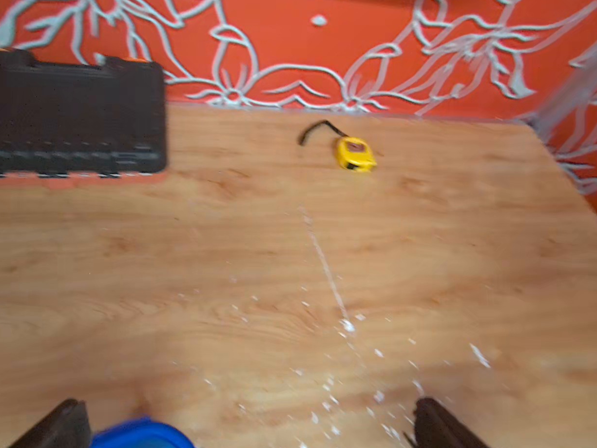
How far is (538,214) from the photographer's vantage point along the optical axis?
0.64 metres

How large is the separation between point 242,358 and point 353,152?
348mm

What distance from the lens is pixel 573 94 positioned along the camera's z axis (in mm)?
783

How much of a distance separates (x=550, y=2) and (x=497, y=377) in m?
0.56

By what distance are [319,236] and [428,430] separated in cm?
38.2

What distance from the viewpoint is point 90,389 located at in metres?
0.29

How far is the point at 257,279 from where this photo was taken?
1.339ft

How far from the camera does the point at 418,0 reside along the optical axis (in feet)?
1.76

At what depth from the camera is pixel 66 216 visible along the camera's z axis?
14.56 inches

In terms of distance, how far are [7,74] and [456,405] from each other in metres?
0.68

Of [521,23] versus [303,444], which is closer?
[303,444]

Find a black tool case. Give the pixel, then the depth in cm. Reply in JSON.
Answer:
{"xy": [45, 119], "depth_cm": 36.4}

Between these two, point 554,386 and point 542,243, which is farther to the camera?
point 542,243

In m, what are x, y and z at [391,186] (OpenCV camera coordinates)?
(0.147, -0.057, 0.572)

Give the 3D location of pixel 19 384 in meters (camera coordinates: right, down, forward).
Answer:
(-0.266, 0.144, 0.273)

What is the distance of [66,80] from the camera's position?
0.41m

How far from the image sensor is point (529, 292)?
21.06 inches

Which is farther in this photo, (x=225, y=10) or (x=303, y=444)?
(x=225, y=10)
